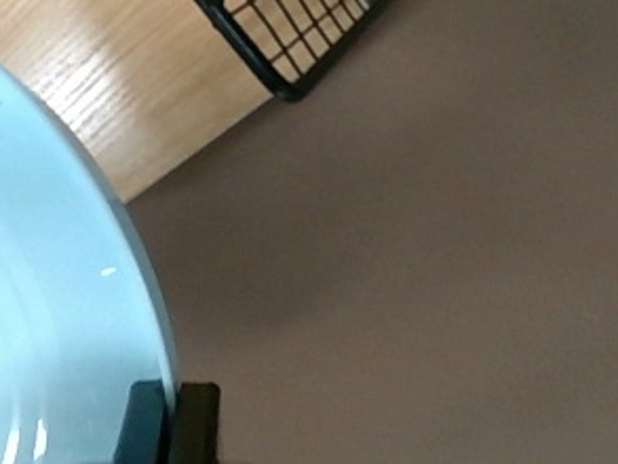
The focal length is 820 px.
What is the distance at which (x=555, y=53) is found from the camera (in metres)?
0.388

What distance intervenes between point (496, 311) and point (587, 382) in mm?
61

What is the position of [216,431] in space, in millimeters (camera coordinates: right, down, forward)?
(-16, 34, 146)

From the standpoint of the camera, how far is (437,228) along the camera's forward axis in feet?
1.473

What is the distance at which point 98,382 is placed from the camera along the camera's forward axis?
0.524 ft

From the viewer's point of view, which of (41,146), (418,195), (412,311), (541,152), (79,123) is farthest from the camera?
(412,311)

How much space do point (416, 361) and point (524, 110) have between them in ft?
0.544

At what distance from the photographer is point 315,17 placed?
0.683 ft

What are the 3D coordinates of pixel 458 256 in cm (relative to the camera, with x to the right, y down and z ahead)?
(7.9, 1.2, 45.3)

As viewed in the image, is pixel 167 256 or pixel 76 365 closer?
pixel 76 365

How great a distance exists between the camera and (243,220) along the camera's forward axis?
1.585 feet

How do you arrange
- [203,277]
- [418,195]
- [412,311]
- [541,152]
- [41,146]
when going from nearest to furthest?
[41,146]
[541,152]
[418,195]
[412,311]
[203,277]

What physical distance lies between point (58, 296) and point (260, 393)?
39.3 centimetres

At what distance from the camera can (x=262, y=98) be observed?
0.267 metres

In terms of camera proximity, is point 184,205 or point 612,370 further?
point 184,205

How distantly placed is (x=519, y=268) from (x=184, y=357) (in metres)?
0.227

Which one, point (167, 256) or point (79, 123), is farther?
point (167, 256)

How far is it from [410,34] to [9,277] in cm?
28.7

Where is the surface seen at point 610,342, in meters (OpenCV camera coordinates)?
(0.156, 0.056, 0.451)

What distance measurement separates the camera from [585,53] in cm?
38.4

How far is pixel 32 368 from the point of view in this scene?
0.165 meters

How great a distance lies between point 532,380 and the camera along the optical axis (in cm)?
47.6

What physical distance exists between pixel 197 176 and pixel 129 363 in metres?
0.330
